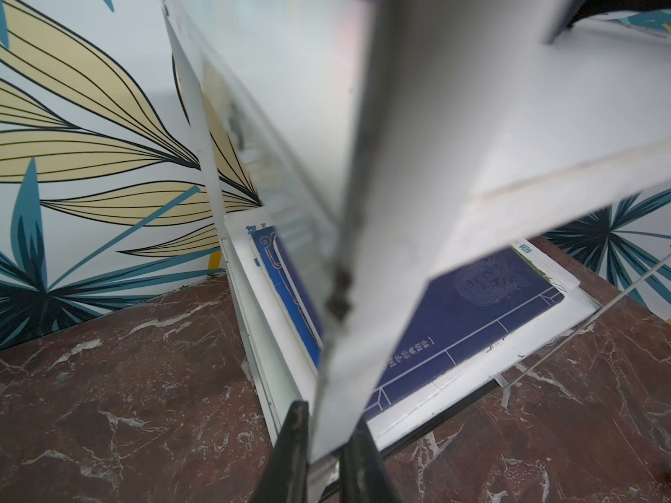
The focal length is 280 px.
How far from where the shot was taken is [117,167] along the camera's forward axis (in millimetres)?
305

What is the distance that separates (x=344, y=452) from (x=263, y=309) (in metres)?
0.138

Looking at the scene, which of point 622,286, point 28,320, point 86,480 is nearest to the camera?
point 86,480

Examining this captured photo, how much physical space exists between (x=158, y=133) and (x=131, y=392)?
28.5cm

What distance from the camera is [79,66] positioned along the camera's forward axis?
24.4cm

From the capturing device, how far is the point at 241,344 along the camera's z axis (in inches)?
14.96

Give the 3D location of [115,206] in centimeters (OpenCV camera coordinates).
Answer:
(-26.5, -5.1, 32.6)

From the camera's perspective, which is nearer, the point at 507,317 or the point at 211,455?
the point at 507,317

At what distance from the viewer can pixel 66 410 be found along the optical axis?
0.990 feet

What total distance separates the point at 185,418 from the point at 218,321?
119mm

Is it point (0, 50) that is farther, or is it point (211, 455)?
point (211, 455)

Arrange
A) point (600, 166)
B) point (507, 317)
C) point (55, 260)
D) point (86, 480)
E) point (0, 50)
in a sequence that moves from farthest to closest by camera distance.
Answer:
point (55, 260), point (86, 480), point (0, 50), point (507, 317), point (600, 166)

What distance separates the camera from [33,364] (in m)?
0.328

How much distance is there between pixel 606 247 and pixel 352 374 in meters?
0.779

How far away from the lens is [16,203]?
27.3cm

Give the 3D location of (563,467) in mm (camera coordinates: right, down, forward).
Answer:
(260, 232, 335)

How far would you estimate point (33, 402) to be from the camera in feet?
0.994

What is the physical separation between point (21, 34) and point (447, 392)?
1.320 feet

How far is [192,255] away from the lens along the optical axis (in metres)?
0.424

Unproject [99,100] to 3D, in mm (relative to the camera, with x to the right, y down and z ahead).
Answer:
(-232, -139, 264)

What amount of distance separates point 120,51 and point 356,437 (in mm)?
353

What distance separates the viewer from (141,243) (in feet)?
1.211

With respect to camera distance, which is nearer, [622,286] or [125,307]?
[125,307]
